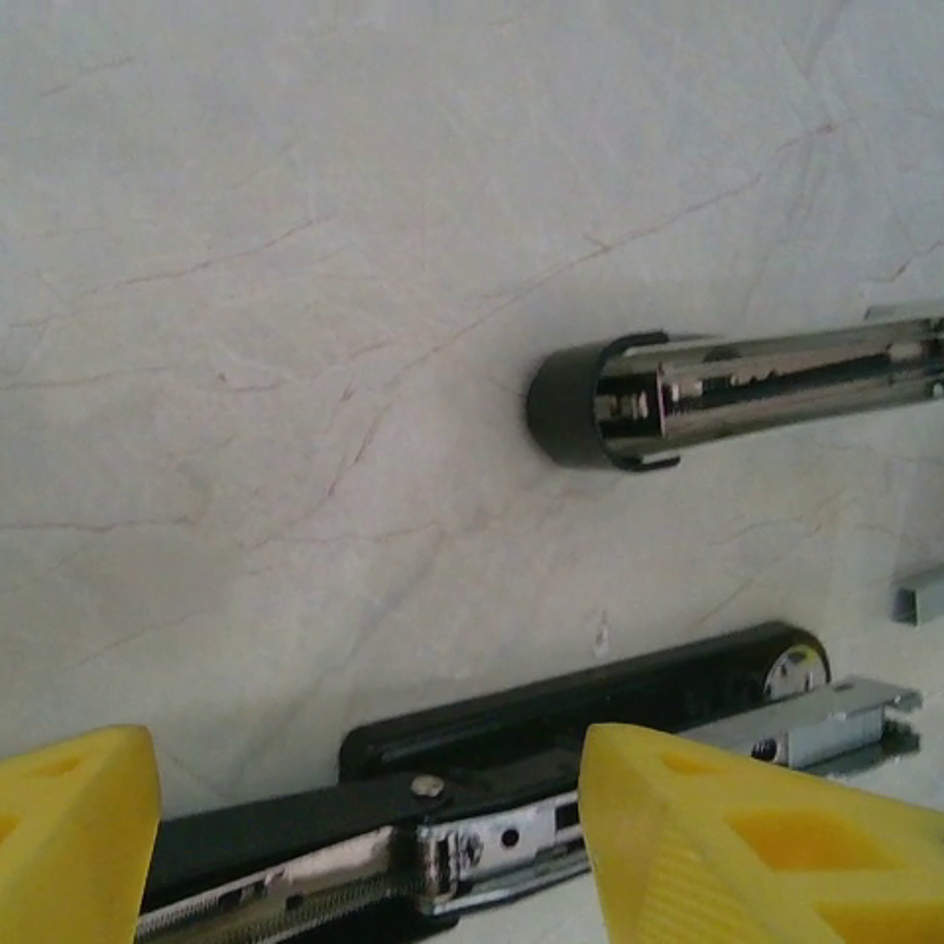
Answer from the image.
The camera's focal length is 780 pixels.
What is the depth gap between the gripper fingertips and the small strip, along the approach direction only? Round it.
14 centimetres.

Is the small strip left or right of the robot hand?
Right.

